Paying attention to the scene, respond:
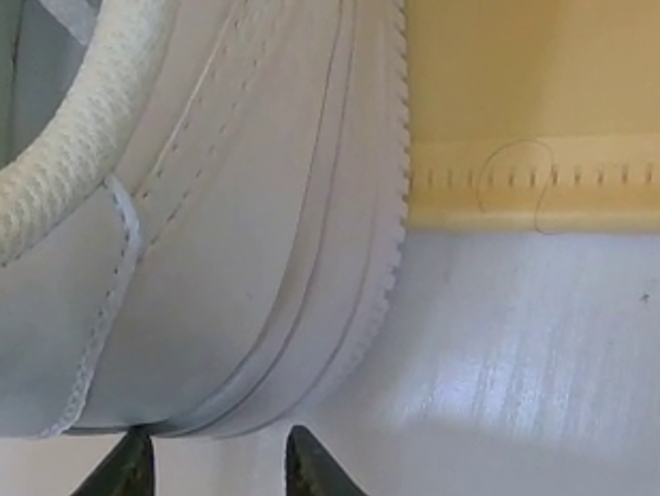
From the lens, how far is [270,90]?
0.124 m

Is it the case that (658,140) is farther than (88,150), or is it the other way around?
(658,140)

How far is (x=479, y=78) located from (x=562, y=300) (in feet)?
0.152

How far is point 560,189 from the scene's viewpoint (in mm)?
164

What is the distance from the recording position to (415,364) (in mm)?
174

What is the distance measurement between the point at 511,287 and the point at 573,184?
0.073 ft

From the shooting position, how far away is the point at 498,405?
16.5 centimetres

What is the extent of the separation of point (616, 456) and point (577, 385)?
0.047 ft

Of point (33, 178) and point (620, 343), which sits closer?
point (33, 178)

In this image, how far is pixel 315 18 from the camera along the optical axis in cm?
13.3

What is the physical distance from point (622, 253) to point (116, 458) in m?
0.099

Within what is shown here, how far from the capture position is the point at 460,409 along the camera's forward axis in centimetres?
16.8

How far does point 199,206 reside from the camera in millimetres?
114

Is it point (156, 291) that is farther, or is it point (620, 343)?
point (620, 343)

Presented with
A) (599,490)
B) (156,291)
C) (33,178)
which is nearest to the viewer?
(33,178)

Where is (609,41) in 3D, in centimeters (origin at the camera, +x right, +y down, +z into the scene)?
(5.0, -3.7, 16.3)

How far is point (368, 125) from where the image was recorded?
150 millimetres

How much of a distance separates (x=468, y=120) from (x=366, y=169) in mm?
33

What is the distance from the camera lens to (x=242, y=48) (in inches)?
4.64

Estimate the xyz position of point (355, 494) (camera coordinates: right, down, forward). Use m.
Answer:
(0.003, 0.033, 0.110)

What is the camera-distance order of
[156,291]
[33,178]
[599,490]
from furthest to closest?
1. [599,490]
2. [156,291]
3. [33,178]

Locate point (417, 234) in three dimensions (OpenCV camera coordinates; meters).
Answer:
(0.018, -0.003, 0.178)
